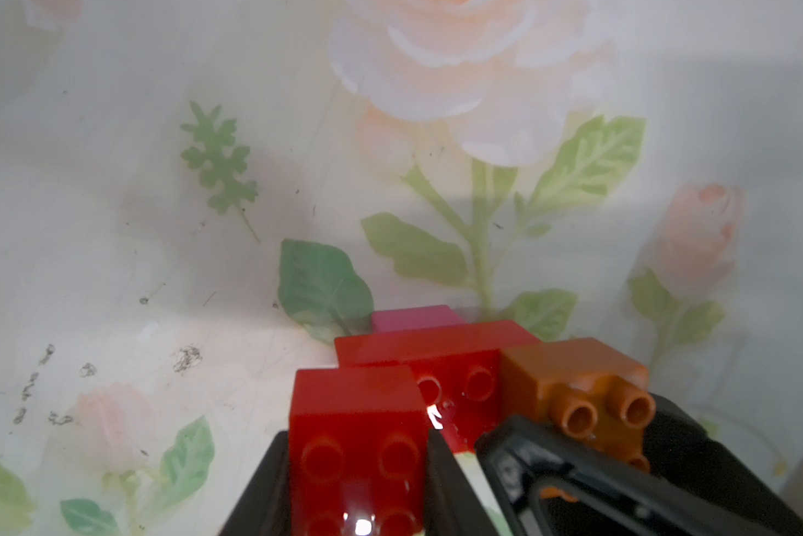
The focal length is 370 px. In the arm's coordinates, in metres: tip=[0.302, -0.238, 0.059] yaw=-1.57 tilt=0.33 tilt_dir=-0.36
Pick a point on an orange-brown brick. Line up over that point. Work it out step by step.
Orange-brown brick: at (575, 384)
Where the gripper would land: (361, 453)
Error right in the image ≈ 0.056 m
Error up in the image ≈ 0.016 m
Image right, in the arm's axes = (cos(yaw), sin(yaw)) = (cos(-1.57), sin(-1.57)) = (0.001, -1.000)
Image up, in the arm's axes = (-sin(yaw), cos(yaw)) = (1.000, 0.001)
Move = error right × image right + error up × image up = 0.056 × (0.001, -1.000) + 0.016 × (1.000, 0.001) = (0.016, -0.056) m
New position = tip + move = (0.302, -0.238) + (0.016, -0.056) = (0.318, -0.294) m
Distance to move = √(0.016² + (-0.056)²) = 0.058 m
Lined up before the move (within 0.02 m)? 0.058 ≥ 0.02, so no
